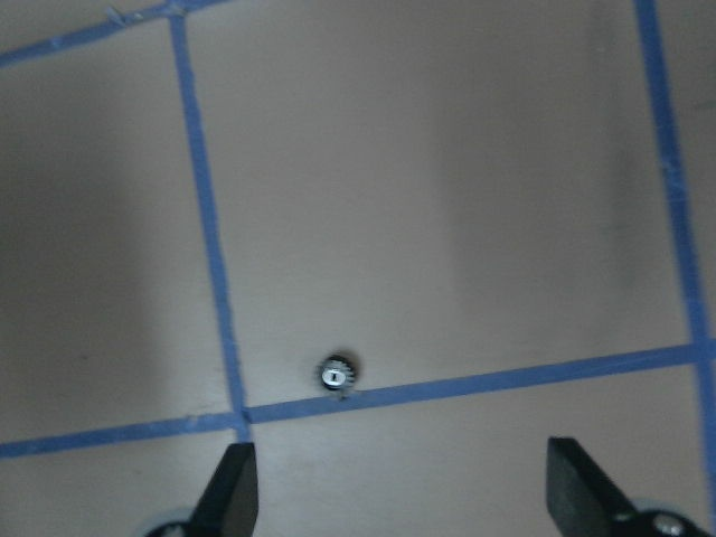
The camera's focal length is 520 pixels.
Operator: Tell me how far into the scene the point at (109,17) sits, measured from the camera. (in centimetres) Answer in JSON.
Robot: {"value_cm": 30.4}
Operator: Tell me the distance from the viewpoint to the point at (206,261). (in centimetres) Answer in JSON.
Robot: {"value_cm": 30.0}
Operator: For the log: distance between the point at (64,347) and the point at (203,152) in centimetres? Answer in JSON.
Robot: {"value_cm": 14.7}
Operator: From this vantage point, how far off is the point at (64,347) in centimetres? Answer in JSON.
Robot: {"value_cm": 31.6}
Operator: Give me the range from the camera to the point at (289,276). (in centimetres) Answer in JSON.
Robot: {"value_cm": 29.2}
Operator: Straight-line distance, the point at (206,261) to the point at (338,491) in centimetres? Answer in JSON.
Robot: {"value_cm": 15.1}
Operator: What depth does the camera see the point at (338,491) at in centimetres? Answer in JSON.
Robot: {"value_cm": 29.3}
